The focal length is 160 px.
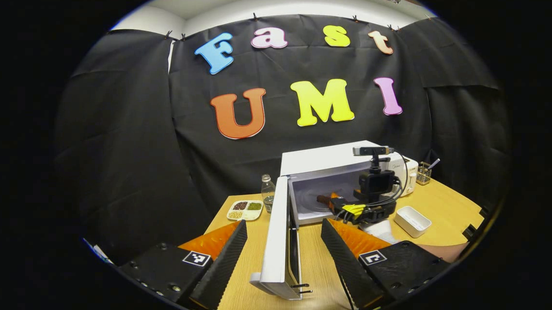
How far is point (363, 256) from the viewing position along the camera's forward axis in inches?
2.48

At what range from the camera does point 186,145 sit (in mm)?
774

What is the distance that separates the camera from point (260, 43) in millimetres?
687

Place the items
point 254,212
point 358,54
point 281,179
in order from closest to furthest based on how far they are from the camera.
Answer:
point 281,179 → point 254,212 → point 358,54

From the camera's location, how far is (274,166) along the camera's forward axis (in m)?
0.828

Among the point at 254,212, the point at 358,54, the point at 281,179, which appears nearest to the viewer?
the point at 281,179

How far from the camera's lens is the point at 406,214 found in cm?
36.1

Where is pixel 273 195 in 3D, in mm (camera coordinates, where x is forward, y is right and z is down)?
(509, -11, 155)

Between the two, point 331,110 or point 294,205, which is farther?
point 331,110

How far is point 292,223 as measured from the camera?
433mm

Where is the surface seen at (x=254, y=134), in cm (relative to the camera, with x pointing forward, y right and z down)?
(80.1, -11.5, -12.4)

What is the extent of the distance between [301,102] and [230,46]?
1.972 ft

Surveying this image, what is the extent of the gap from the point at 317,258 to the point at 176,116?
38.52 inches

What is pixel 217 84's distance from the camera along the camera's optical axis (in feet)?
2.424

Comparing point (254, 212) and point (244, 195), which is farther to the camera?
point (244, 195)

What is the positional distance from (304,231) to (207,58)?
110.2 centimetres

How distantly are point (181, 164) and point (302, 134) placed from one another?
2.281 feet

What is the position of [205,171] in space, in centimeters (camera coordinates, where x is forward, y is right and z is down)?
(82.4, -40.6, 11.0)

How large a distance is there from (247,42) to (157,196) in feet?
3.599

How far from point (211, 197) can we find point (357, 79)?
121.0 cm

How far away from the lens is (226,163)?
81.2 cm

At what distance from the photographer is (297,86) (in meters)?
0.761

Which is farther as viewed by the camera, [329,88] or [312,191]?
[329,88]
